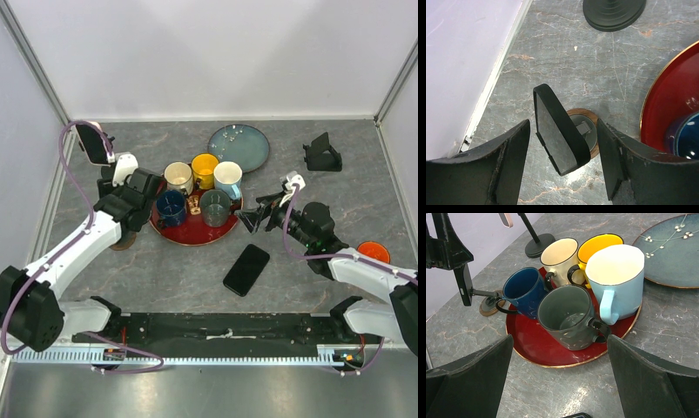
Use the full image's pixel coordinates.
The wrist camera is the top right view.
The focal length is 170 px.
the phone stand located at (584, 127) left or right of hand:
Right
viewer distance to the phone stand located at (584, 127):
11 inches
